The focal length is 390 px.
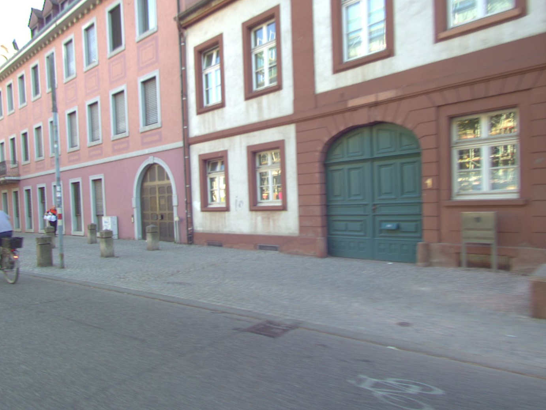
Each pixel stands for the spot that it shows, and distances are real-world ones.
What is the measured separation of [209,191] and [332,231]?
16.5 ft

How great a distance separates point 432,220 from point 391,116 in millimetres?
2382

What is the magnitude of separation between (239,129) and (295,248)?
13.2 ft

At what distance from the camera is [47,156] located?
22.1 m

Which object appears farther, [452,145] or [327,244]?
[327,244]

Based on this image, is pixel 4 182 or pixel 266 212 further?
pixel 4 182

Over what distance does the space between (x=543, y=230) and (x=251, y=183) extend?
23.6ft

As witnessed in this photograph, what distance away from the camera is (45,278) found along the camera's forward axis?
8.80m

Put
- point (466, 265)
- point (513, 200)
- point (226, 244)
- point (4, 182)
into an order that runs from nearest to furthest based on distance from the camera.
point (513, 200)
point (466, 265)
point (226, 244)
point (4, 182)

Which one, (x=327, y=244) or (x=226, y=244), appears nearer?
(x=327, y=244)

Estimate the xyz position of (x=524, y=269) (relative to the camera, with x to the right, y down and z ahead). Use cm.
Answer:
(454, 113, 758)

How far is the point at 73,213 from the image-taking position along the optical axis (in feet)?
67.1

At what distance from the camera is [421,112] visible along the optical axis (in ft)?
28.7

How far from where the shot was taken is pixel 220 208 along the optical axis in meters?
13.2

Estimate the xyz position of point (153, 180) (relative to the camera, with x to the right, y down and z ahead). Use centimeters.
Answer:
(-493, -101, 1589)

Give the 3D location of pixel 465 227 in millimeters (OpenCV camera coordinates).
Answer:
(3829, 434, 8273)

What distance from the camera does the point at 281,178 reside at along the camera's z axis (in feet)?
37.0

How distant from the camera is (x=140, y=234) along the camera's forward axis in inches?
648

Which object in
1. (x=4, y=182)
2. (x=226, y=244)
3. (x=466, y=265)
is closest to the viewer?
(x=466, y=265)

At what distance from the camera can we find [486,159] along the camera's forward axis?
863cm

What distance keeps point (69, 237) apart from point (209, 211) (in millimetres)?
11623

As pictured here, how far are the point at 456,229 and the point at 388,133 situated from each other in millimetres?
2610

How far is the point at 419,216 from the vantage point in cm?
906
